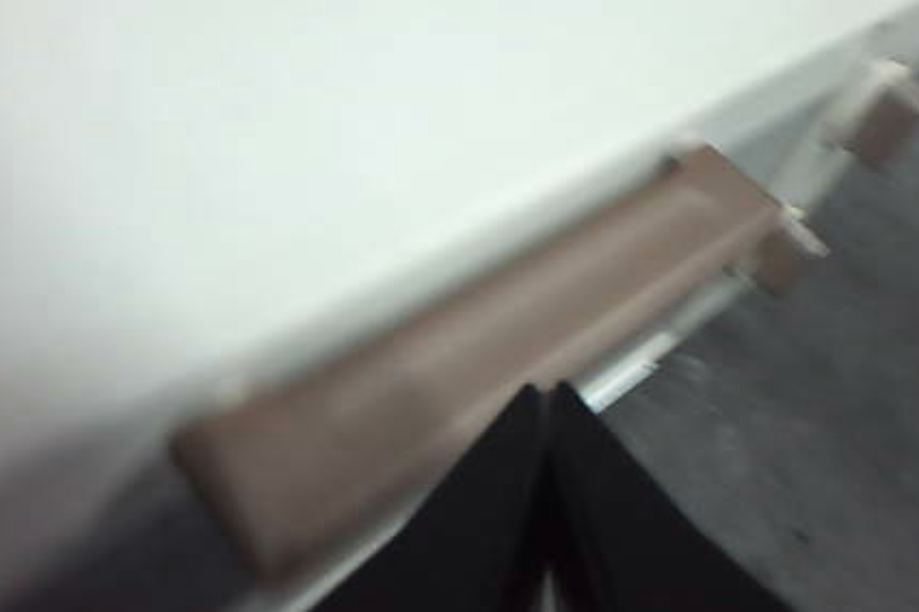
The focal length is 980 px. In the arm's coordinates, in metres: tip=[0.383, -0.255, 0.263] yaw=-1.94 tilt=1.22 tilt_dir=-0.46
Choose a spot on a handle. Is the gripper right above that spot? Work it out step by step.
Handle: pixel (491, 355)
Spot straight below the gripper: (509, 521)
Gap right in the image ≈ -0.002 m
Gap up in the image ≈ 0.037 m
Image right, in the arm's axes = (cos(yaw), sin(yaw)) = (cos(-1.94), sin(-1.94)) = (-0.361, -0.933)
Image up, in the arm's axes = (-sin(yaw), cos(yaw)) = (0.933, -0.361)
Move = gap right × image right + gap up × image up = -0.002 × (-0.361, -0.933) + 0.037 × (0.933, -0.361) = (0.035, -0.011) m
Target = tip + move = (0.383, -0.255) + (0.035, -0.011) = (0.418, -0.266) m
Length of the move = √(0.035² + (-0.011)²) = 0.037 m
Lined up (within 0.02 m)? 0.037 ≥ 0.02, so no
